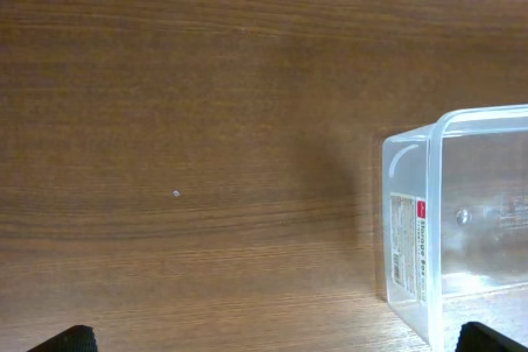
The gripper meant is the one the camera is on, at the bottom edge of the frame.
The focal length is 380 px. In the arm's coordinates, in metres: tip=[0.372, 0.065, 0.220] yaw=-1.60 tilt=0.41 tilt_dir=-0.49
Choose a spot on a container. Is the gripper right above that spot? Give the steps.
Container: pixel (518, 181)
Spot straight below the gripper: (228, 224)
Gap right in the image ≈ 0.289 m
Gap up in the image ≈ 0.038 m
Image right, in the arm's axes = (cos(yaw), sin(yaw)) = (cos(-1.60), sin(-1.60)) = (-0.029, -1.000)
Image up, in the arm's axes = (-sin(yaw), cos(yaw)) = (1.000, -0.029)
Move = gap right · image right + gap up · image up = 0.289 · (-0.029, -1.000) + 0.038 · (1.000, -0.029) = (0.030, -0.290) m
Goal = tip + move = (0.372, 0.065) + (0.030, -0.290) = (0.402, -0.225) m
Distance to move = √(0.030² + (-0.290)²) = 0.292 m
Lined up (within 0.02 m)? 0.292 ≥ 0.02, so no
